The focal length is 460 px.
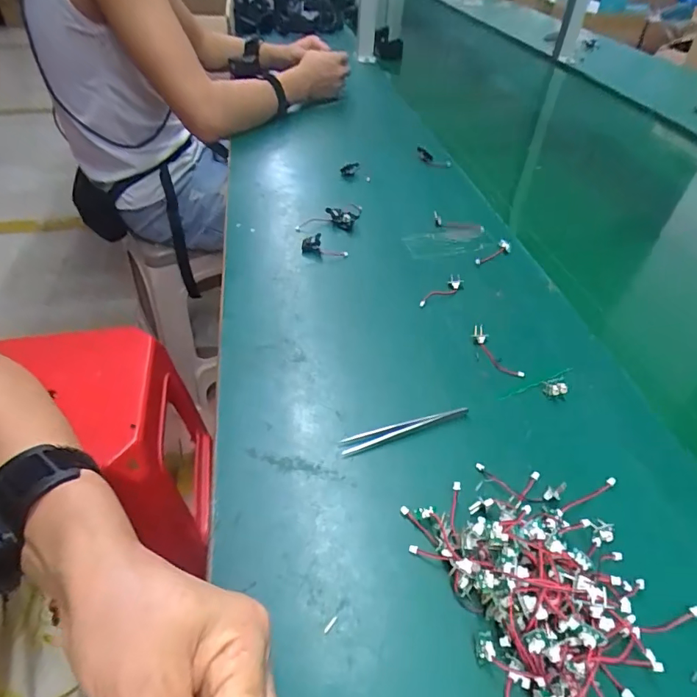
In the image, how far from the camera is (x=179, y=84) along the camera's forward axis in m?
0.807

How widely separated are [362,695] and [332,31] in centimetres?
245.5

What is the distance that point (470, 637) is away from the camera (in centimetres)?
25.3

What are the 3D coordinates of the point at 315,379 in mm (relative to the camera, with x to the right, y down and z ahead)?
(-28, 26, 387)

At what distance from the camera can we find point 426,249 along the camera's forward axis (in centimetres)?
53.9

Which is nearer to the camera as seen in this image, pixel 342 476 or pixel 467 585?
pixel 467 585

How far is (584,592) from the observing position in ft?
0.845

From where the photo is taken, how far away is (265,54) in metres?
1.233

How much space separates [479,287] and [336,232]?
19.1 centimetres

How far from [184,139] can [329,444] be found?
101.1cm

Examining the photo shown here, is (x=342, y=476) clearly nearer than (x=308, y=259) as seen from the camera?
Yes

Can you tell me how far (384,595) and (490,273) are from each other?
14.42 inches

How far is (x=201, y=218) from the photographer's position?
3.514ft

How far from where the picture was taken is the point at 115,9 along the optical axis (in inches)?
30.70

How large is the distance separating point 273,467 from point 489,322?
0.823 feet

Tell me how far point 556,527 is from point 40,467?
0.309 m

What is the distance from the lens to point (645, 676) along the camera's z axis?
0.243 meters

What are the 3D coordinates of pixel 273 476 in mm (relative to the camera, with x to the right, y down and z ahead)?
(-53, 91, 324)

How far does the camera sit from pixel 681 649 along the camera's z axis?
253 millimetres

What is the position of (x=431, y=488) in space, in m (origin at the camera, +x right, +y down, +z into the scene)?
(0.056, 0.095, 0.310)

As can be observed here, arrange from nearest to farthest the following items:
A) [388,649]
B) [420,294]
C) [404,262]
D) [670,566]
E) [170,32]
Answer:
[388,649] < [670,566] < [420,294] < [404,262] < [170,32]

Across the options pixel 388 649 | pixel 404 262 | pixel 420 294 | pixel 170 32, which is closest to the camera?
pixel 388 649
